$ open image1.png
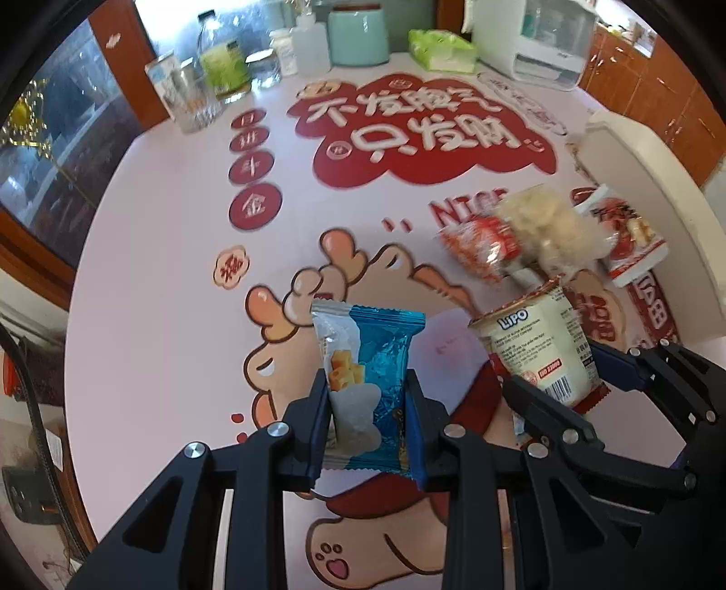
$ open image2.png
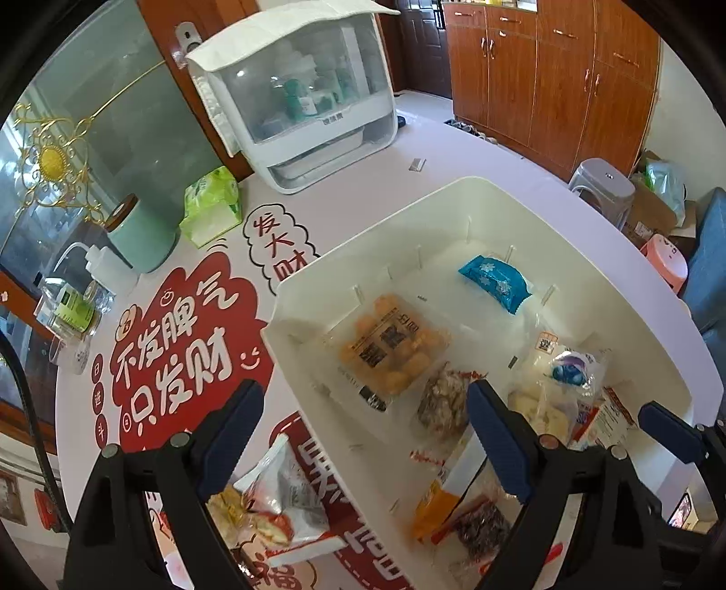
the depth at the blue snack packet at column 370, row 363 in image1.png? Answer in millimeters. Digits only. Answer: 109
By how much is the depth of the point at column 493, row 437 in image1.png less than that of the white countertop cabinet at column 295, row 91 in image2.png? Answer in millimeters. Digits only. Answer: 142
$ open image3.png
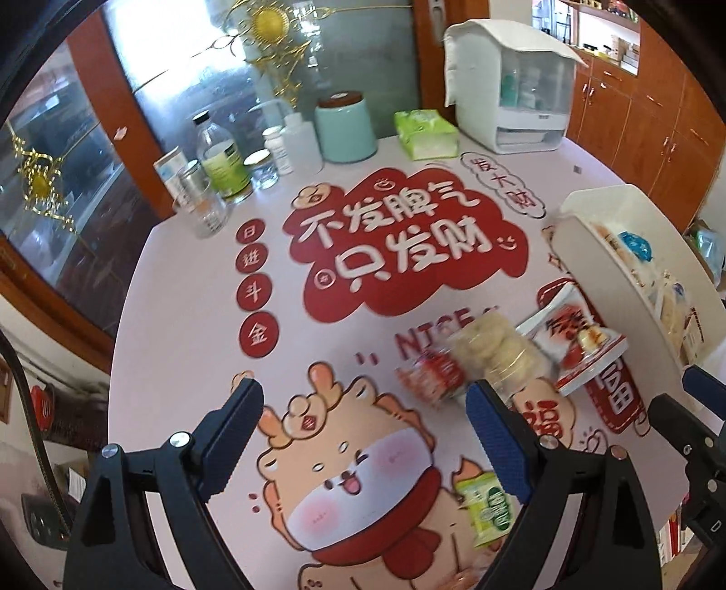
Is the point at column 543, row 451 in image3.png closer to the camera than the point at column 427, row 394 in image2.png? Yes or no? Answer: Yes.
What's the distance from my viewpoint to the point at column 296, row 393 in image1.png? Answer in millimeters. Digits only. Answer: 173
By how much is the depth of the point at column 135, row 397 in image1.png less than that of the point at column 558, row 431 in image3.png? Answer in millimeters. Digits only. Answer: 34
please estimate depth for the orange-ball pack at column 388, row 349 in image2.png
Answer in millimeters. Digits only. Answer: 214
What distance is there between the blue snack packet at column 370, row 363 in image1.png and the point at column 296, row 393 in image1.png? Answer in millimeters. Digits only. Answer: 86
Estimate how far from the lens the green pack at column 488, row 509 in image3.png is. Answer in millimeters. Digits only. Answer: 173
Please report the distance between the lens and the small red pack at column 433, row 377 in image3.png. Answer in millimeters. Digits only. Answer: 232
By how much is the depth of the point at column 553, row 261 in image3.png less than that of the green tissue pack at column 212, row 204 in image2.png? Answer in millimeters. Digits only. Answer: 55
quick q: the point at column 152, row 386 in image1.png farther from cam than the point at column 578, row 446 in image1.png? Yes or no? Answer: Yes.
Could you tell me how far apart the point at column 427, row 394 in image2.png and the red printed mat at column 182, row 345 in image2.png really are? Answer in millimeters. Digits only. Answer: 318
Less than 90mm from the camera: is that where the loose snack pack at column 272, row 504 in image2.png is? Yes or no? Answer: No.
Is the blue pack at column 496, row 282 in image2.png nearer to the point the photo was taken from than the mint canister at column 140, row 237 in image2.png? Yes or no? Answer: Yes.
